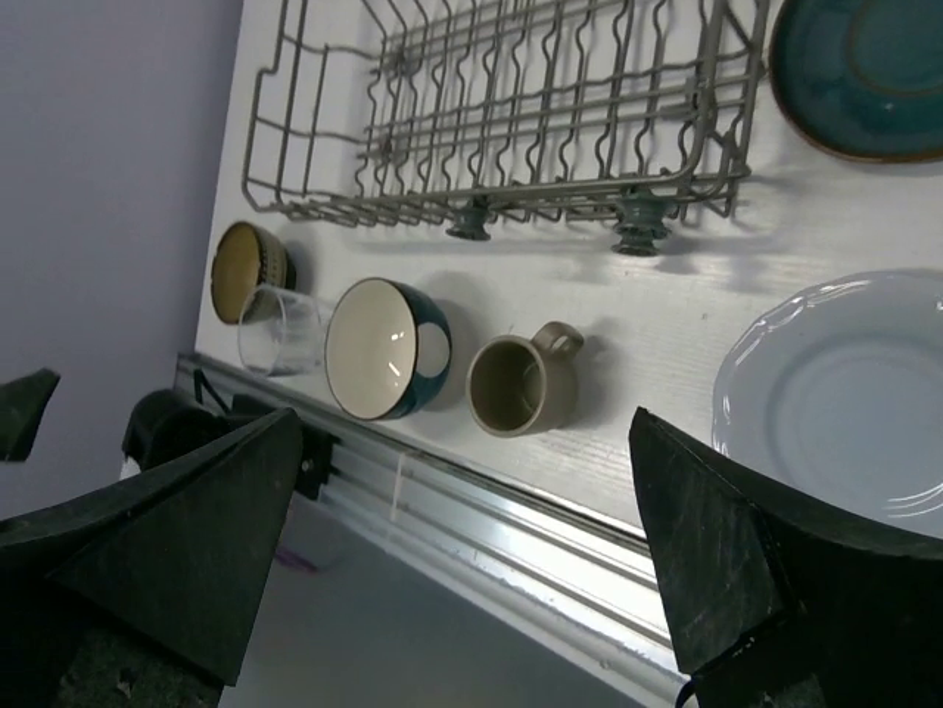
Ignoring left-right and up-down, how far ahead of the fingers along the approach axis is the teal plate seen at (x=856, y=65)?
Looks like 22.3 centimetres.

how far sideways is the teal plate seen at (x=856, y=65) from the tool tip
Should be 19.7 centimetres right.

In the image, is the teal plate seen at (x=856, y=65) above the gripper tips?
Yes.

